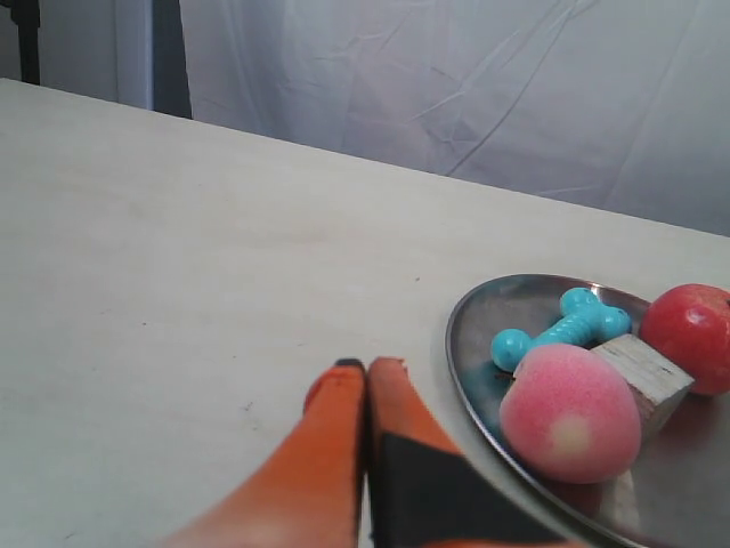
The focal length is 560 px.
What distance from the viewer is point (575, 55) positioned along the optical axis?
2.467 feet

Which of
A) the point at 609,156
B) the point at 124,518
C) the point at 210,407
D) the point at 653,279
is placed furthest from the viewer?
the point at 609,156

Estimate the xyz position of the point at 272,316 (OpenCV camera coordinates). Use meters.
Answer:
(-0.064, 0.048, 0.398)

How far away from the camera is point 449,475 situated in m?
0.075

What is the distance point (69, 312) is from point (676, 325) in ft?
1.357

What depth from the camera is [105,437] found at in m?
0.292

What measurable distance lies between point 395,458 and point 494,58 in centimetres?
75.8

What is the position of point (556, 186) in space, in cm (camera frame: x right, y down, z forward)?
(28.9, -9.3, 84.5)

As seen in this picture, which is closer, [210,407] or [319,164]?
[210,407]

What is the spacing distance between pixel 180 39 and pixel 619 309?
2.161ft

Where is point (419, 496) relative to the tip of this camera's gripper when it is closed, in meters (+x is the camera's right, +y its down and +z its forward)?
(0.005, -0.002, -0.050)

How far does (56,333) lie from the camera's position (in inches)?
13.54

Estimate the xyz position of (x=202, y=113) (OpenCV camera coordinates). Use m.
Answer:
(-0.242, -0.204, 0.852)

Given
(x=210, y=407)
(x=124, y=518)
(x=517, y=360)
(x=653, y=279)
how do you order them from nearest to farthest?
(x=124, y=518) → (x=210, y=407) → (x=517, y=360) → (x=653, y=279)

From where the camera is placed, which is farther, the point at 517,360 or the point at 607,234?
the point at 607,234

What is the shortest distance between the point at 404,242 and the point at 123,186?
10.19 inches

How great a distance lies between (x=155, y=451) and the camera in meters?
0.290

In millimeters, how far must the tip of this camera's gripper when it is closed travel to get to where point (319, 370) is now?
249

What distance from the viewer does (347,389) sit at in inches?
3.89

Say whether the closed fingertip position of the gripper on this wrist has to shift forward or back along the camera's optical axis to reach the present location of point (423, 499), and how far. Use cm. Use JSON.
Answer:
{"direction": "back", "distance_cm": 5.1}

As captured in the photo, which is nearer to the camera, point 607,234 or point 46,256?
point 46,256

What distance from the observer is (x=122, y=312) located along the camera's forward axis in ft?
1.219

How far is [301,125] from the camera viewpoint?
2.699 ft

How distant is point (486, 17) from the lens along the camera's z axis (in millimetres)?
735

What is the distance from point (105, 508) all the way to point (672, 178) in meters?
0.829

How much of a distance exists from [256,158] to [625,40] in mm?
504

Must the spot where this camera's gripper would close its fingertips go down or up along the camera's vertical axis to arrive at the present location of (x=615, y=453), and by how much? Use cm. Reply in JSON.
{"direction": "down", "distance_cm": 7.4}
